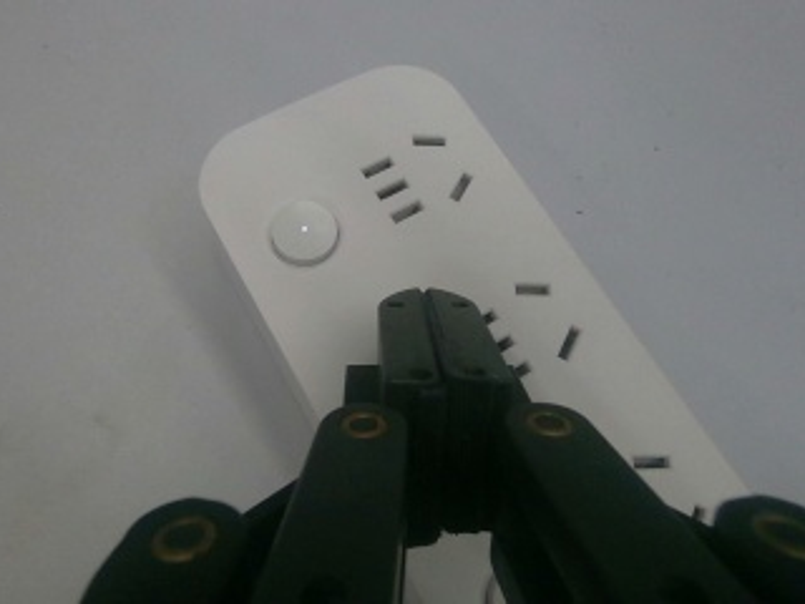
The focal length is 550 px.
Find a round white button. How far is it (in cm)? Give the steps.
Pixel: (303, 235)
Edge pixels: (270, 234), (338, 234)
Apparent size = 338 − 270 = 68 px
Physical size ≈ 1.4 cm
Depth = focal length × physical size ÷ apparent size = 550 × 1.4 ÷ 68 = 11.3 cm
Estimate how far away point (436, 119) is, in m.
0.131
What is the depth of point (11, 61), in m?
0.163
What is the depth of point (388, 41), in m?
0.177
